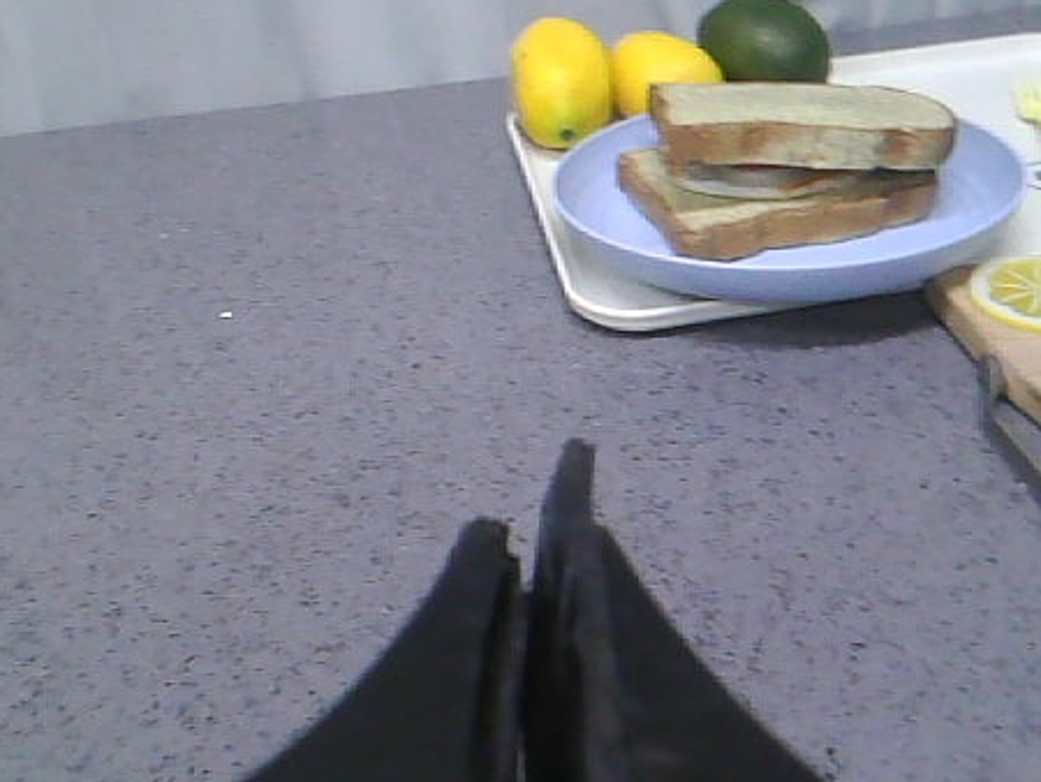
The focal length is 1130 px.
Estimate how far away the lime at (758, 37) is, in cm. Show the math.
True size ≈ 7.6 cm
Edge pixels: (697, 37), (827, 37)
Size in the image = 827 - 697 = 130 px
Depth = focal length × true size / size in the image = 1130 × 7.6 / 130 = 66.1 cm
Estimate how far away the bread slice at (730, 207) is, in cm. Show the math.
True size ≈ 13.4 cm
Edge pixels: (631, 199), (906, 223)
Size in the image = √((906 - 631)² + (223 - 199)²) = 276 px
Depth = focal length × true size / size in the image = 1130 × 13.4 / 276 = 54.9 cm
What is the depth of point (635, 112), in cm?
67.6
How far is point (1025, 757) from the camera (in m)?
0.319
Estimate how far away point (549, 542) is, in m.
0.119
